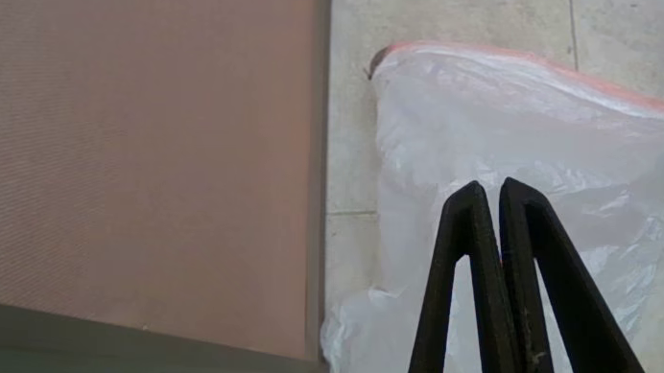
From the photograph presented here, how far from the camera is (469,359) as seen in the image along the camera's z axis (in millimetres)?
553

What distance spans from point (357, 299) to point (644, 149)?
321mm

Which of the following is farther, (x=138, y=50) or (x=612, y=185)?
(x=612, y=185)

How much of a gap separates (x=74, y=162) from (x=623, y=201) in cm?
46.7

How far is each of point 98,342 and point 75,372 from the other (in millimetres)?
14

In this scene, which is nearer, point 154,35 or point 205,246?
point 154,35

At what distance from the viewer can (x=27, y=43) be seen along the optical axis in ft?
0.887

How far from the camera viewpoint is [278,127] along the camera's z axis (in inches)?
22.74

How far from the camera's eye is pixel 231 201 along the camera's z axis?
0.458m

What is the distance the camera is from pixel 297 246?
60.4 cm

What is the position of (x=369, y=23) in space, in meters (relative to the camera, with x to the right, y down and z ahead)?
(0.049, -0.205, 0.812)

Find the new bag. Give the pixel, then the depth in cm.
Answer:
(538,127), 59.8 cm

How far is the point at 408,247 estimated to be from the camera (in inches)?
22.54

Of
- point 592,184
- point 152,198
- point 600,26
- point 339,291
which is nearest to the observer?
point 152,198

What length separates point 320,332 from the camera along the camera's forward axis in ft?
2.045

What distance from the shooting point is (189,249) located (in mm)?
388

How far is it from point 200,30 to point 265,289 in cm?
19.8

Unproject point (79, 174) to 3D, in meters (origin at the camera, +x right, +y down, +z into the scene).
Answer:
(-0.107, -0.004, 0.295)
